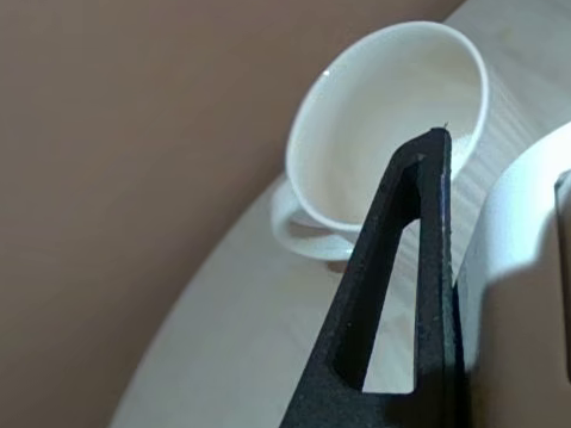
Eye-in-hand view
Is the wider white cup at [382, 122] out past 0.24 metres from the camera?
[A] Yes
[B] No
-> A
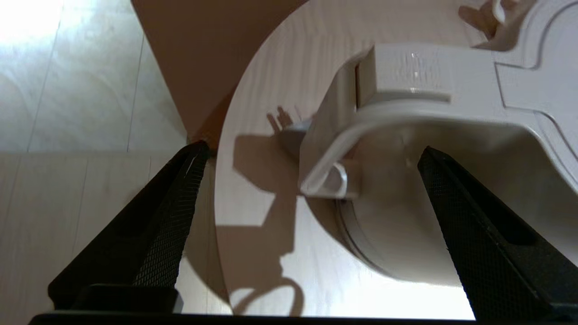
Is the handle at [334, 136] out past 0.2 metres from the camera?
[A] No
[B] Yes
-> A
